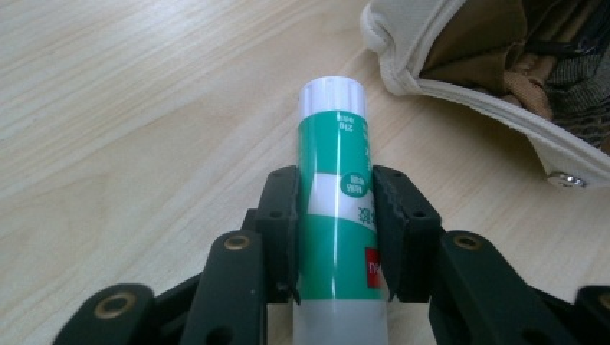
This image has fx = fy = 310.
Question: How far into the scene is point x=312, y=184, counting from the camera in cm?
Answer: 9.1 centimetres.

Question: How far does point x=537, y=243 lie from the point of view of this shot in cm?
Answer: 11.7 centimetres.

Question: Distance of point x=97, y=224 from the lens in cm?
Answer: 11.1 centimetres.

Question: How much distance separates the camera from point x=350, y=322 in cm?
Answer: 7.6 centimetres.

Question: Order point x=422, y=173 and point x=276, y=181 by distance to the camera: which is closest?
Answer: Point x=276, y=181.

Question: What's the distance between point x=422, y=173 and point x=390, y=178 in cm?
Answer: 4.2 centimetres.

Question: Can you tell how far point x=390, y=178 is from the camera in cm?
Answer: 9.0 centimetres.

